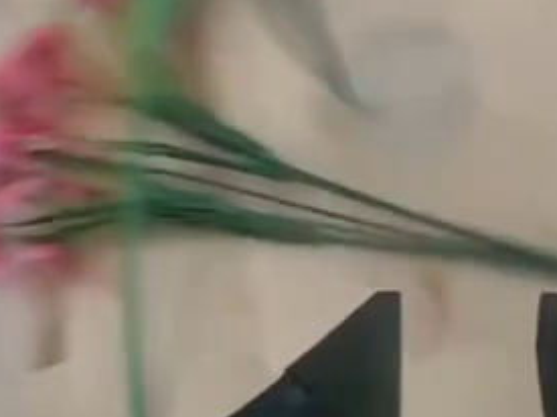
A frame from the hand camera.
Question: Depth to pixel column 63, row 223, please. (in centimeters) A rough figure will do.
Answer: Roughly 32 centimeters from the viewpoint.

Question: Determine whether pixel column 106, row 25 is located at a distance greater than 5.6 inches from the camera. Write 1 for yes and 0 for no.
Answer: 1

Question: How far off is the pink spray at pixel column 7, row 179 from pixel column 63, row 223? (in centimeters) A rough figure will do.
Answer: Close to 4 centimeters.

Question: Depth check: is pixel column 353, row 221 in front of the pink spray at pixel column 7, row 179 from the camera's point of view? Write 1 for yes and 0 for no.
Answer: 1

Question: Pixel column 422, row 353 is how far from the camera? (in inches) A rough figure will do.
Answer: The depth is 9 inches.

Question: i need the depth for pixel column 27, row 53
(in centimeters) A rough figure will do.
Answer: The depth is 34 centimeters.

